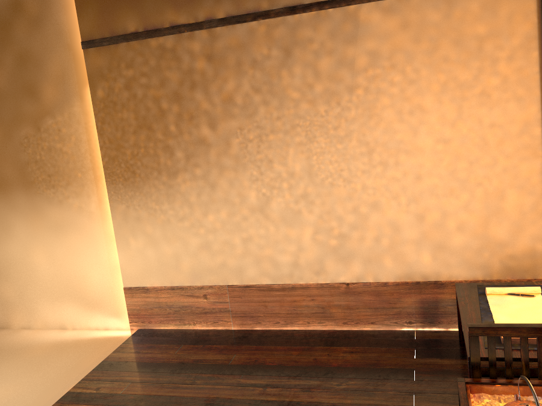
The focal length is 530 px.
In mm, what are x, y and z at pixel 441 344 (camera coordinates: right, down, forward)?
(991, 827, 3138)

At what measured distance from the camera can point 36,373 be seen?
11.5 feet

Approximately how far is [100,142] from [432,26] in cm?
228

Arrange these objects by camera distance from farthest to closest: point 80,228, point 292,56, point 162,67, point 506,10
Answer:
point 80,228
point 162,67
point 292,56
point 506,10

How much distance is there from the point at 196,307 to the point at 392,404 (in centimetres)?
160

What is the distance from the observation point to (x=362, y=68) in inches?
122

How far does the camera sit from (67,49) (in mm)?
3656

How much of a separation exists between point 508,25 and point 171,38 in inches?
78.6

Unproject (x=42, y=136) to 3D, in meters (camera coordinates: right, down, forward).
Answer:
(-1.65, -0.48, 3.85)

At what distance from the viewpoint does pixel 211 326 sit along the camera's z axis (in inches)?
148

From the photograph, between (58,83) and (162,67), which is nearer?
(162,67)

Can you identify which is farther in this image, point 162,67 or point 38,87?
point 38,87

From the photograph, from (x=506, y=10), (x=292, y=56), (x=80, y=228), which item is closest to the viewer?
(x=506, y=10)

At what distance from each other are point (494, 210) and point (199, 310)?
6.68 ft

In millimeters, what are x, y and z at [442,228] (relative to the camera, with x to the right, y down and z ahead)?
(1024, 154, 3193)

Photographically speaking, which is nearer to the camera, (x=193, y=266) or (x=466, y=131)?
(x=466, y=131)

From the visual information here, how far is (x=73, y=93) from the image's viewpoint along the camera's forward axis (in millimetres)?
3721

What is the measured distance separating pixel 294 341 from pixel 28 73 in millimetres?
2619

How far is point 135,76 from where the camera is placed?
138 inches

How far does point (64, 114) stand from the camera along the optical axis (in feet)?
12.4

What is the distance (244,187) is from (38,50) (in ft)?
5.80

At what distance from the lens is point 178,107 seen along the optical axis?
11.4 ft

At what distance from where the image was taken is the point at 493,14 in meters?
2.87
